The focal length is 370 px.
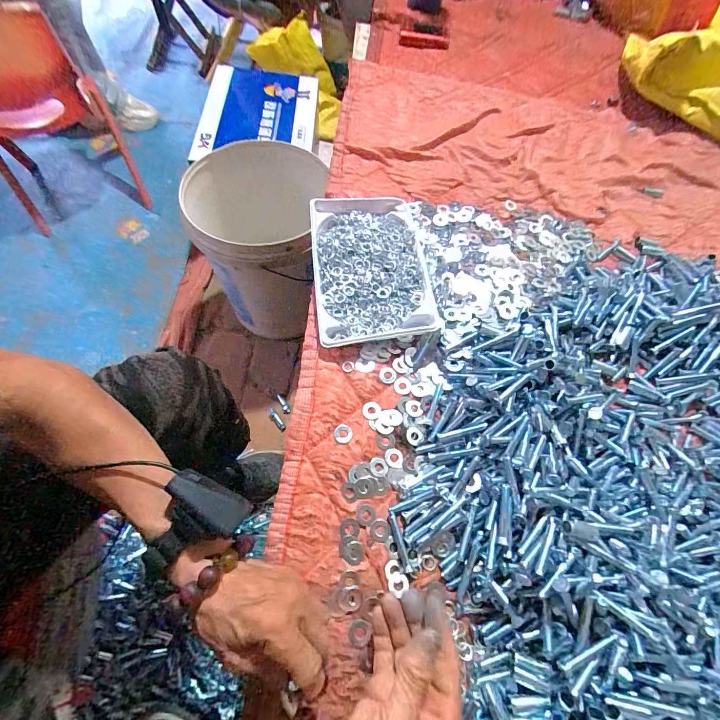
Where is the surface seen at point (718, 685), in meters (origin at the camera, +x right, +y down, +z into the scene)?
(0.309, 0.281, 0.316)

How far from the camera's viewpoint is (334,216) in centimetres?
53.6

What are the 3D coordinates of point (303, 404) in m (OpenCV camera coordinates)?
(-0.068, 0.053, 0.437)

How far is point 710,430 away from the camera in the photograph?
448 mm

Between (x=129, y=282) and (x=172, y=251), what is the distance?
13.7cm

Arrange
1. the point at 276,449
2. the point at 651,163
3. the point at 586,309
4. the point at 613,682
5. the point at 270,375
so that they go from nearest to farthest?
the point at 613,682 → the point at 586,309 → the point at 651,163 → the point at 276,449 → the point at 270,375

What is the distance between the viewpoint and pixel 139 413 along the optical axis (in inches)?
14.36

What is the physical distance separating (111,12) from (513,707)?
1.82 m

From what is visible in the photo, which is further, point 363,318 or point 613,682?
point 363,318

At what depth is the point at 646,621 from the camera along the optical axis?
317mm

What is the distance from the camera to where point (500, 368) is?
0.43 m

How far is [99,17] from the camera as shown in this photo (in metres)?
1.13

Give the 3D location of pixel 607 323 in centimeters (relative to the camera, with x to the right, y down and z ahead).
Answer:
(32.3, -4.8, 47.6)

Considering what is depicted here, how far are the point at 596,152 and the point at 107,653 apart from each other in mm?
1221

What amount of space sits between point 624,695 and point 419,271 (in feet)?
1.55

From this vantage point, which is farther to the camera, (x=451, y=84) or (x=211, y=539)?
(x=451, y=84)

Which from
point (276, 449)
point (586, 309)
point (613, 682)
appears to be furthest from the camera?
point (276, 449)

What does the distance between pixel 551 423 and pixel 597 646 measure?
20.1cm

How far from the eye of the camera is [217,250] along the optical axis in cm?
65.6

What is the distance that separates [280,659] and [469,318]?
398mm

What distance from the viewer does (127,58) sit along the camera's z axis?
3.620 ft

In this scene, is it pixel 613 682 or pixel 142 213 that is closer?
pixel 613 682

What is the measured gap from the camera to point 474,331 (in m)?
0.46
